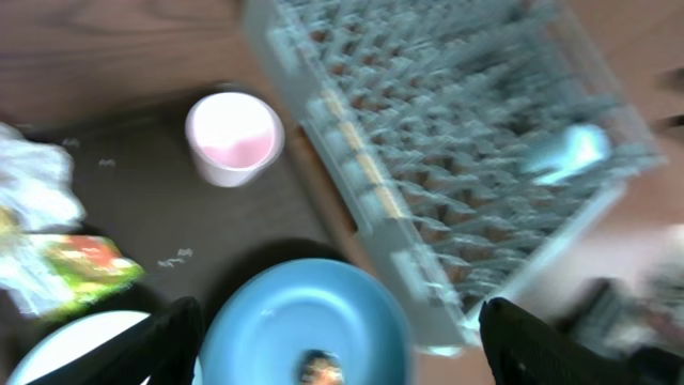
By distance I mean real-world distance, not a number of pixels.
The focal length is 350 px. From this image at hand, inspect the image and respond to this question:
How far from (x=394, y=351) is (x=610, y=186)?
0.506 meters

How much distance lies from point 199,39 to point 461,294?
1.483ft

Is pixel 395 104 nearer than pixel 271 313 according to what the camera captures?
No

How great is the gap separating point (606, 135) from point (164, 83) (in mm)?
682

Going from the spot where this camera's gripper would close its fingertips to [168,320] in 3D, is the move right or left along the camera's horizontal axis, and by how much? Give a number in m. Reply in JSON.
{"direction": "left", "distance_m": 0.039}

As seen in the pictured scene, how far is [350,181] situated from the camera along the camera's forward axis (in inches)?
15.11

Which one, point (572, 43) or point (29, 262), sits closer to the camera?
point (29, 262)

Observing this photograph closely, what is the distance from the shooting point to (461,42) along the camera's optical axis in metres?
0.556

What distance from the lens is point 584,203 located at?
56.5 cm

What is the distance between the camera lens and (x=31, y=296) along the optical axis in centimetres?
27.2

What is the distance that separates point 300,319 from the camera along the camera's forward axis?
1.189 ft

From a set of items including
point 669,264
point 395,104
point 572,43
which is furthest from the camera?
point 669,264

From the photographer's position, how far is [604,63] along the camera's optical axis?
74.0cm

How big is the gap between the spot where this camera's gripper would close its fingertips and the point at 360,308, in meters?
0.297

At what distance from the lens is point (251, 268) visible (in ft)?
1.183

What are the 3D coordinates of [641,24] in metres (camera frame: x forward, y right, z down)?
(0.666, 0.575, -0.327)

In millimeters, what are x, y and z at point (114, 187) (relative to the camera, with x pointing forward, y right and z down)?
(335, -224, -5)

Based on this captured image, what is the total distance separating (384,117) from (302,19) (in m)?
0.168

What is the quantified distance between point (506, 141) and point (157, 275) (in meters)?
0.507

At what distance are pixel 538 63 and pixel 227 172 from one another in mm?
585

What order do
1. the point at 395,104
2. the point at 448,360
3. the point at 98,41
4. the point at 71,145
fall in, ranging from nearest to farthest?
1. the point at 71,145
2. the point at 98,41
3. the point at 448,360
4. the point at 395,104

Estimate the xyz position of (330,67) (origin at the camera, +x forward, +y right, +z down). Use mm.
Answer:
(466, -19, -168)

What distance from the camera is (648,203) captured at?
0.693 meters

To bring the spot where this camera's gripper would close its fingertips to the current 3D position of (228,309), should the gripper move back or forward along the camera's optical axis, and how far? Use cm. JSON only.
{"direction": "forward", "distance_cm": 20.3}

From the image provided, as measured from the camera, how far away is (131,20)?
15.43 inches

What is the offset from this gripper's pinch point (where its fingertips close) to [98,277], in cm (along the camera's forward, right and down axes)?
(19.0, -20.3, 3.6)
